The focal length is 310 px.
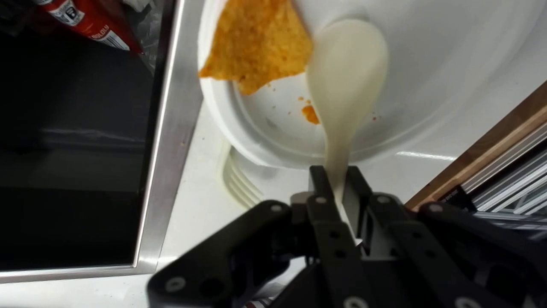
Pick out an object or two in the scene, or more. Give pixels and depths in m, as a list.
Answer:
- white plate (410, 89): 0.173 m
- red packet (89, 21): 0.334 m
- pale spoon (347, 63): 0.146 m
- bin (172, 132): 0.159 m

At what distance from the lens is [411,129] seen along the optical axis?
0.623 ft

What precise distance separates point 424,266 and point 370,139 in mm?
118

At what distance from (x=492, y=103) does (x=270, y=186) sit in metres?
0.153

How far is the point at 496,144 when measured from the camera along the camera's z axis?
330mm

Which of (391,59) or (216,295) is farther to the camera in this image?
(391,59)

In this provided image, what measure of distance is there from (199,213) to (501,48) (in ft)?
0.660

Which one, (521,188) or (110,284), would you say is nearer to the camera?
(110,284)

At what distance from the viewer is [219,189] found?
0.672 ft

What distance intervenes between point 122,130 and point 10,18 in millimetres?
194

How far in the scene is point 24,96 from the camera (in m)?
0.372

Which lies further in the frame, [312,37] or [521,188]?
[521,188]

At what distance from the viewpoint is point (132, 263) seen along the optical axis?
258 millimetres

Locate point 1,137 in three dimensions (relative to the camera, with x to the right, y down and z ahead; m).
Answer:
(-0.313, -0.021, 0.359)

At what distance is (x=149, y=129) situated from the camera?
168 millimetres

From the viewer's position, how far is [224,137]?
0.169m

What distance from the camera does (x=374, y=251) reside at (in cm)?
12.1

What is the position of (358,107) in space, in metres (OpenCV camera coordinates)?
(0.040, -0.024, 0.153)
